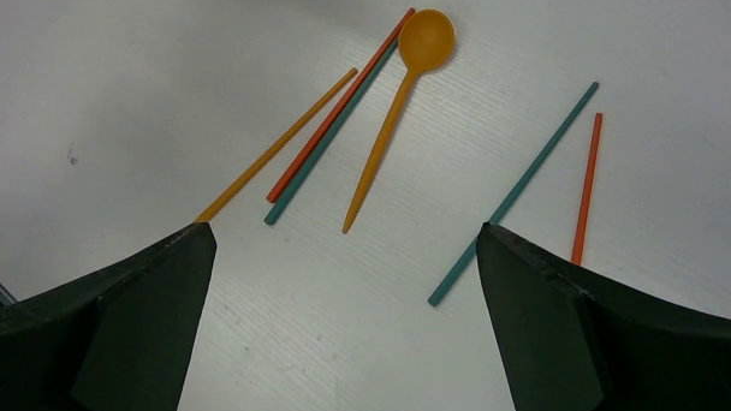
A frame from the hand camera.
Question: Please say if the orange chopstick at [279, 144] is on the left or right of the tool.
Answer: left

Question: Relative to the hand, does the gold spoon at [408, 61] fall on the left or right?
Answer: right

Question: tcp to the orange-red chopstick at [586, 188] along the approach axis, how far
I need it in inches.
Answer: 4.4

Question: Is the orange-red chopstick at [586, 188] sitting left or right of the fingertips?
Answer: right

Question: Give the horizontal offset in the image from the fingertips to the teal chopstick at [515, 194]. I need it in inches.
Answer: right 4.6

Question: In a straight line, how far is the red chopstick at [338, 108] from the fingertips? I need it in inches.
Answer: 9.0

